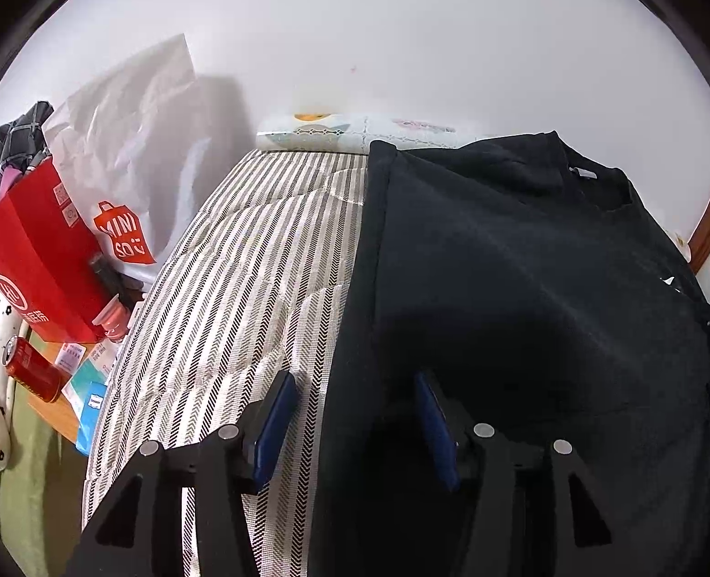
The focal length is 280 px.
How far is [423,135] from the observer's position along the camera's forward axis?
0.876ft

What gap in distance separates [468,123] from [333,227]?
0.790 ft

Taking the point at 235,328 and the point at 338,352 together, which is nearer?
the point at 338,352

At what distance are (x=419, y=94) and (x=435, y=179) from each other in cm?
15.3

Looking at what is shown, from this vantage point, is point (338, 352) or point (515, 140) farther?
point (515, 140)

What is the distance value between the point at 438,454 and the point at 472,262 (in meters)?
0.096

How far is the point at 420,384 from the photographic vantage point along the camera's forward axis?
105 mm

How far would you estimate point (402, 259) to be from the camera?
0.145 meters

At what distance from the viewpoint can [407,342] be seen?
120 millimetres

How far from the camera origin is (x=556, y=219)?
0.214m

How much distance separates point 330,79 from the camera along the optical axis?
10.28 inches

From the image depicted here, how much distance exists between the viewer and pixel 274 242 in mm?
181

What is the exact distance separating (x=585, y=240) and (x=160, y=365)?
1.106 ft

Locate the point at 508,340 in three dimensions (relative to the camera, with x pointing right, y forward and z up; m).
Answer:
(0.071, 0.115, -0.023)

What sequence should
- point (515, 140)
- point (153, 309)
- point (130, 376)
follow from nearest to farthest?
1. point (130, 376)
2. point (153, 309)
3. point (515, 140)

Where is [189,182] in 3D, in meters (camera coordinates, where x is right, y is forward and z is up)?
(-0.188, 0.267, 0.124)

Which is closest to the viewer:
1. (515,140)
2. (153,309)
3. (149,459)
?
(149,459)

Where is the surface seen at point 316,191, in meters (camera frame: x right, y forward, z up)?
(-0.032, 0.226, 0.081)

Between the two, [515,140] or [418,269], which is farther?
[515,140]

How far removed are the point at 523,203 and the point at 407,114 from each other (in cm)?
17.0

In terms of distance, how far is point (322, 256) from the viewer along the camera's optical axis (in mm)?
175

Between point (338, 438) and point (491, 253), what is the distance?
0.119 metres

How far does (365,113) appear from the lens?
11.30 inches
